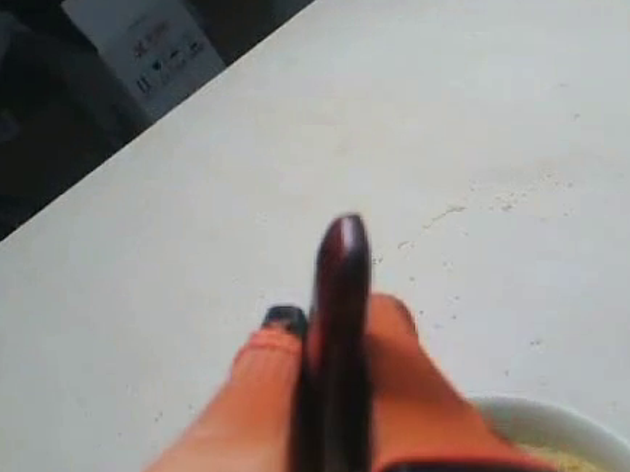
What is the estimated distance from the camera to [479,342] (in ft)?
1.112

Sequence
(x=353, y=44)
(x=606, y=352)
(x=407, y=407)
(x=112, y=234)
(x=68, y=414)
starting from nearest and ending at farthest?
(x=407, y=407) < (x=606, y=352) < (x=68, y=414) < (x=112, y=234) < (x=353, y=44)

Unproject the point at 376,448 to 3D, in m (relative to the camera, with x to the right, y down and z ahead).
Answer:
(0.006, 0.022, 0.076)

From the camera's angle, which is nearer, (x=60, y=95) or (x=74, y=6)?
(x=74, y=6)

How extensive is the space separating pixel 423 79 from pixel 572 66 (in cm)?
11.5

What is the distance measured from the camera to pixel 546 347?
0.322 metres

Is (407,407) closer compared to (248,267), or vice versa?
(407,407)

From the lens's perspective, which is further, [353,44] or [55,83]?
[55,83]

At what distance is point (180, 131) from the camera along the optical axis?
65.8cm

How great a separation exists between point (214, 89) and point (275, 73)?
0.070 metres

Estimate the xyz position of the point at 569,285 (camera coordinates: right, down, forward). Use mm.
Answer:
(120, 23, 341)

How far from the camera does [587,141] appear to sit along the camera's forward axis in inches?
16.14

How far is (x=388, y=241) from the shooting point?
0.419m

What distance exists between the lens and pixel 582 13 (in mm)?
516

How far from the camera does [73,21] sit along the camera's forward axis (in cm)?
130.4

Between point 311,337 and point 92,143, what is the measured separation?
1.669 m

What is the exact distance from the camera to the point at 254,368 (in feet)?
0.314

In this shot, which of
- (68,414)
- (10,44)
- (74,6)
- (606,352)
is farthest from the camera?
(10,44)

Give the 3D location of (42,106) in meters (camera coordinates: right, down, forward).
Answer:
(-0.617, -0.294, 1.617)

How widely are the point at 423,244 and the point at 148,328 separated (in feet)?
0.587

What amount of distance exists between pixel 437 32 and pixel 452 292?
0.986ft

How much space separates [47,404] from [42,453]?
0.037 metres

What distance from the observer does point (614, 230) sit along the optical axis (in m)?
0.353
